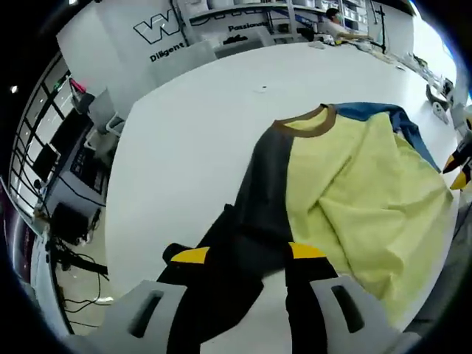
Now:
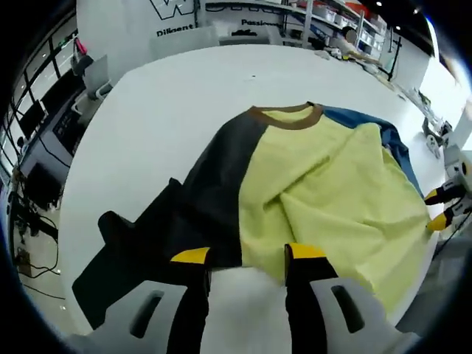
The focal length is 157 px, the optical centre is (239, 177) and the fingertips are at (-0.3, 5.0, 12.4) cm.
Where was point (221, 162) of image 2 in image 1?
[264, 182]
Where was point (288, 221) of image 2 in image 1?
[328, 220]
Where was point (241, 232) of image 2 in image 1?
[294, 237]
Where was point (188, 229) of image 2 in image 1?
[253, 247]
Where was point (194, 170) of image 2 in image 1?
[244, 194]
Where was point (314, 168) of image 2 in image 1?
[341, 170]
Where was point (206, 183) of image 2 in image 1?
[256, 203]
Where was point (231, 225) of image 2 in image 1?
[288, 235]
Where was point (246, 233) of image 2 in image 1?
[298, 236]
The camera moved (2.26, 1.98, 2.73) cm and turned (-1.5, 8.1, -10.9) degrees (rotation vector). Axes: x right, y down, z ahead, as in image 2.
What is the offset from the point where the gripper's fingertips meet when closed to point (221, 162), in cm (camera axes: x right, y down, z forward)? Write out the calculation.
Same point in image 1: (264, 182)
Lens distortion: small
Without the rotation = (264, 182) rotated by (1.5, -8.1, 10.9) degrees = (241, 180)
Disparity in x = 241 - 221 = 20 px
Pixels from centre = 241 - 239 = 2 px
Depth = (focal length * move right - pixels from centre * move ahead) / disparity = (157 * 2.26 - 2 * 2.73) / 20 = (354.82 - 5.46) / 20 = 349.36 / 20 = 17.5 cm
Right of the camera = (x - centre x) * depth / focal length = (221 - 239) * 17.5 / 157 = -2.0 cm
Down from the camera = (y - centre y) * depth / focal length = (162 - 177) * 17.5 / 157 = -1.7 cm
Offset = (right, down, depth) - fingertips = (-2.0, -1.7, 17.5) - (-0.3, 5.0, 12.4) = (-1.7, -6.7, 5.1) cm
Between the fingers? no
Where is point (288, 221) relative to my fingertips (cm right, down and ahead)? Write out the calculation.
Same point in image 1: (328, 220)
Lens distortion: too large to triangulate
Estimated depth ~ 14.1 cm
Right of the camera ~ 4.7 cm
Down from the camera ~ 4.3 cm
Offset = (right, down, depth) - fingertips = (4.7, 4.3, 14.1) - (-0.3, 5.0, 12.4) = (5.0, -0.7, 1.7) cm
Between the fingers? no
